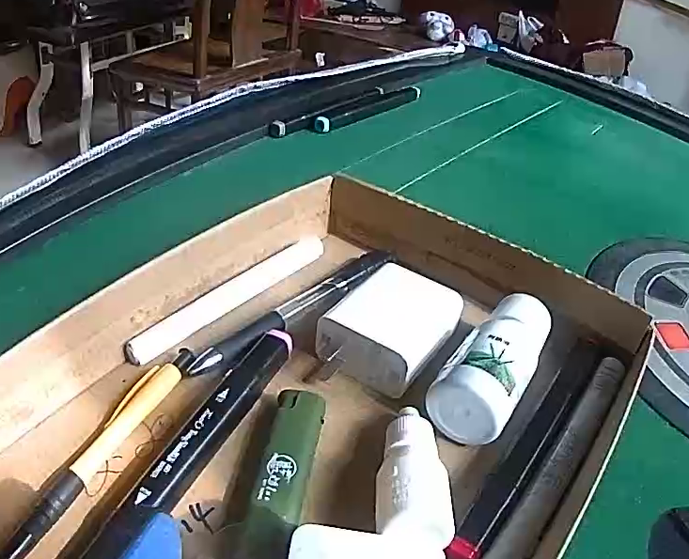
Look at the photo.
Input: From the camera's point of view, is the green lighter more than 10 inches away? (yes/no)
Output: no
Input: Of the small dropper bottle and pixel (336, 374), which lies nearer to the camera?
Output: small dropper bottle
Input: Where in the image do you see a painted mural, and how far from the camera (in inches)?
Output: not found
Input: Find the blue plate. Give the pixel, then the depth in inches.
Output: no blue plate visible
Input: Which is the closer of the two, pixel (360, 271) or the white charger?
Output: white charger
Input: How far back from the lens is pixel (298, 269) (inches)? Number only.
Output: 13
